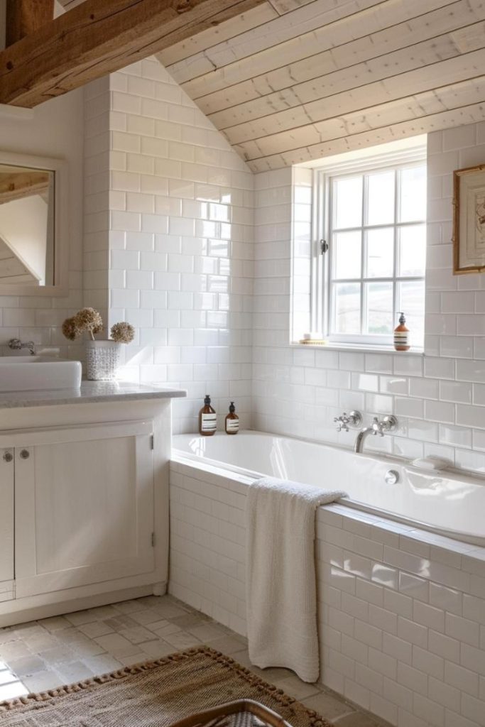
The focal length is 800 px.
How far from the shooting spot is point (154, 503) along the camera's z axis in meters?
3.74

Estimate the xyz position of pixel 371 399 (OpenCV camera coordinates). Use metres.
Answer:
(0.64, 0.18, 4.01)

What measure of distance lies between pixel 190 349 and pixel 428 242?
150 centimetres

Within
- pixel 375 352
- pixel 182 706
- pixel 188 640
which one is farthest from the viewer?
pixel 375 352

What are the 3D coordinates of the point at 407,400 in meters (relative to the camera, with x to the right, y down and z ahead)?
(0.79, 0.18, 3.80)

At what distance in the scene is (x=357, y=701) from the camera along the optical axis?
2682 millimetres

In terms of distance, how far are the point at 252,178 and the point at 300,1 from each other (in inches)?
57.8

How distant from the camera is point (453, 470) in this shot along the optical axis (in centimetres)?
356

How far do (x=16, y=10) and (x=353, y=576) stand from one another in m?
3.07

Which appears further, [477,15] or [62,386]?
[62,386]

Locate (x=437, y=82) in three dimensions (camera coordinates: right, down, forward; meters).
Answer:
(0.82, -1.18, 3.34)

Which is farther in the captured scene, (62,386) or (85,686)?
(62,386)

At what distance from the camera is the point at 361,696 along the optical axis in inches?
105

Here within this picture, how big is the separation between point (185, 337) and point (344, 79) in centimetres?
162

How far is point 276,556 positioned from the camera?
297 centimetres

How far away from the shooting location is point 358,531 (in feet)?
8.75

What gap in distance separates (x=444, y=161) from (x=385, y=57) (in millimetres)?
531

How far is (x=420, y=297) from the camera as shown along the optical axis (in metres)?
3.99

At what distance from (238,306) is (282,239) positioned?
1.57 ft

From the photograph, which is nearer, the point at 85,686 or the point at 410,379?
the point at 85,686

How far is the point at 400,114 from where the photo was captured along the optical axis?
365cm

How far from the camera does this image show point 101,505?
3570 mm

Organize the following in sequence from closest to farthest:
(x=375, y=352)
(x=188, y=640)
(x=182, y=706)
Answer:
(x=182, y=706), (x=188, y=640), (x=375, y=352)
